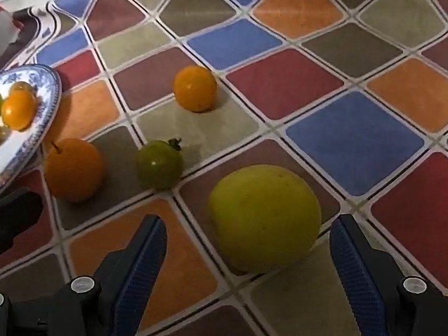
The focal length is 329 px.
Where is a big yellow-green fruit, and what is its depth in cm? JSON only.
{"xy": [264, 218], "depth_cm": 12.5}
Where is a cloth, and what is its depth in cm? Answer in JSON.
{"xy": [355, 138], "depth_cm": 20.3}
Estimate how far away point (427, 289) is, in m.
0.069
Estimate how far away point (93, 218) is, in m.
0.179
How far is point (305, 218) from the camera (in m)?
0.129
